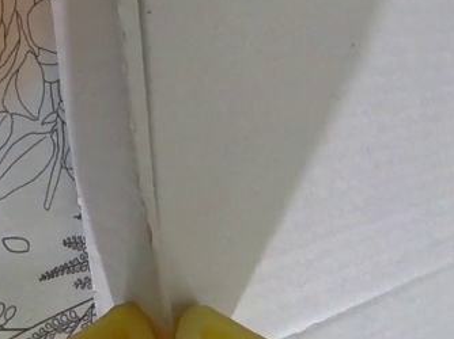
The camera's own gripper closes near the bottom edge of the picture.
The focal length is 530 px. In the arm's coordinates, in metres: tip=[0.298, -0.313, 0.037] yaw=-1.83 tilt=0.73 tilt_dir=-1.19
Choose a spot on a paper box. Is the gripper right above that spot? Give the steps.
Paper box: at (326, 106)
Where the gripper would land: (109, 305)
Offset right in the picture ≈ 0.043 m
Offset up in the picture ≈ 0.041 m
Picture right, in the arm's axes = (cos(yaw), sin(yaw)) = (cos(-1.83), sin(-1.83)) = (-0.256, -0.967)
Picture up, in the arm's axes = (-sin(yaw), cos(yaw)) = (0.967, -0.256)
Move = offset right * picture right + offset up * picture up = 0.043 * (-0.256, -0.967) + 0.041 * (0.967, -0.256) = (0.029, -0.052) m
Target = tip + move = (0.298, -0.313) + (0.029, -0.052) = (0.327, -0.365) m
Distance to move = sqrt(0.029^2 + (-0.052)^2) = 0.060 m
Lined up (within 0.02 m)? 0.060 >= 0.02, so no
